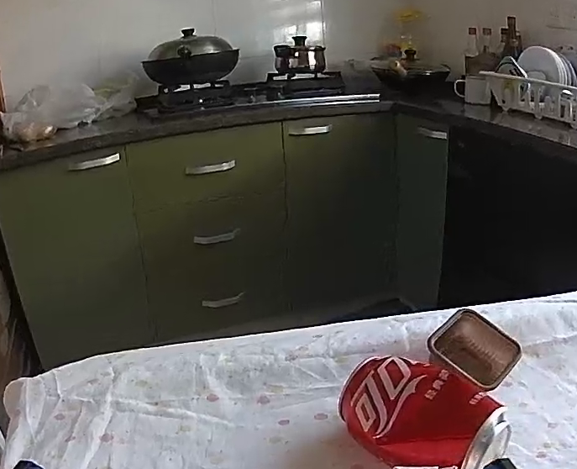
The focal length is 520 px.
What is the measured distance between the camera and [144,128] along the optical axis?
1.40m

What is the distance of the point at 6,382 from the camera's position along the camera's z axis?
111.6 centimetres

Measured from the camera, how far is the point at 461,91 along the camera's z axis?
5.444 ft

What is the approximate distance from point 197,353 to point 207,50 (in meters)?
1.33

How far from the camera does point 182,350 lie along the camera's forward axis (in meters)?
0.44

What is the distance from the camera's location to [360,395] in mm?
334

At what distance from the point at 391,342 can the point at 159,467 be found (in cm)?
22.2

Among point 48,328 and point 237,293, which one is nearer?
point 48,328

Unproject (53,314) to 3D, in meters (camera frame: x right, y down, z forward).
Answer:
(-0.717, 0.227, 1.449)

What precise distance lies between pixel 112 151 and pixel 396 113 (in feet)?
2.93

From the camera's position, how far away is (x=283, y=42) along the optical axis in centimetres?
196.1

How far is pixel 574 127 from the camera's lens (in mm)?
1253

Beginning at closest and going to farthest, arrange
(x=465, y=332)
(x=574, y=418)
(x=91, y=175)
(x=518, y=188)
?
(x=574, y=418), (x=465, y=332), (x=518, y=188), (x=91, y=175)

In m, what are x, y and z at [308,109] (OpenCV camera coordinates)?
(0.064, -0.384, 1.556)

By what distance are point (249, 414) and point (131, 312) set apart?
1.25 metres

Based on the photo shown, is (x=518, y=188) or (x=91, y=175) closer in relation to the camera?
(x=518, y=188)

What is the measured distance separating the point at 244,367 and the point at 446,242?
4.046ft

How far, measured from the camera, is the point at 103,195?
140.6 cm

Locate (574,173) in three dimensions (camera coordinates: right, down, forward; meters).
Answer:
(0.630, -0.158, 1.019)

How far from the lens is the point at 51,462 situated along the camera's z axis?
322 mm

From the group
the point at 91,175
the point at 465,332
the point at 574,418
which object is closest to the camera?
the point at 574,418

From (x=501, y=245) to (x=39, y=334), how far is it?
54.14 inches

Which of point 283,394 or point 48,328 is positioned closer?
point 283,394
